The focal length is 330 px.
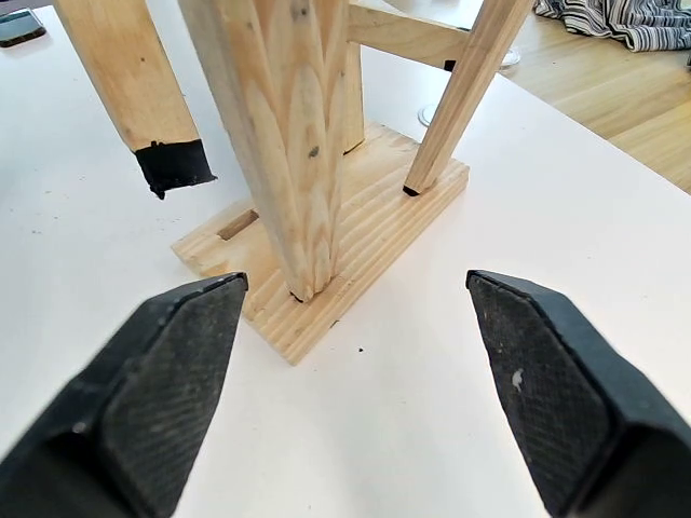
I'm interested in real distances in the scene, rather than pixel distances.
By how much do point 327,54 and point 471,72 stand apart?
0.465 ft

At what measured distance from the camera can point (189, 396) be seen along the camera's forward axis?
69 mm

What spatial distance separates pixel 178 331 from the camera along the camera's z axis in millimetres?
65

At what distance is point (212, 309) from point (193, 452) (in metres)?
0.032

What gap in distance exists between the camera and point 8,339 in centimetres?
24.5

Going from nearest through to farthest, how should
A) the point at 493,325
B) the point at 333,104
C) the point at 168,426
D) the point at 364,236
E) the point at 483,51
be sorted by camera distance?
the point at 168,426 → the point at 493,325 → the point at 333,104 → the point at 483,51 → the point at 364,236

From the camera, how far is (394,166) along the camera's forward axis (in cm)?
31.7

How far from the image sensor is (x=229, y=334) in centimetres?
9.1

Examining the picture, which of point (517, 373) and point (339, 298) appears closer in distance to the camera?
point (517, 373)

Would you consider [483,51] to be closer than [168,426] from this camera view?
No

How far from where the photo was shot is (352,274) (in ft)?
0.801

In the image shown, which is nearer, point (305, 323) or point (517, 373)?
point (517, 373)

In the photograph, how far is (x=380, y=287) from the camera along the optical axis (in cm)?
26.5

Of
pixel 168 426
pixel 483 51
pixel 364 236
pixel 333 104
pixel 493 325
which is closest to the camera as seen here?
pixel 168 426

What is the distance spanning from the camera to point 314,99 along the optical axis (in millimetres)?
107

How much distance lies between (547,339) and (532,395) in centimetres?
1.3

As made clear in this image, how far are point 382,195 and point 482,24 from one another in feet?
0.455

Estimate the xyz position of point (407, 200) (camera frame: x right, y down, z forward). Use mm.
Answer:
(48, -61, 290)

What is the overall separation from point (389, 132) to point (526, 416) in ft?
1.088

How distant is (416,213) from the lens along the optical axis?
28.2 centimetres

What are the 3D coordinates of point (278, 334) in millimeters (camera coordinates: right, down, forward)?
(-50, 44, 217)

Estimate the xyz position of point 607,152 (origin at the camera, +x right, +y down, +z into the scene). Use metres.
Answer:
(0.283, -0.129, 0.366)

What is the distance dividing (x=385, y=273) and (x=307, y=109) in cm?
18.1
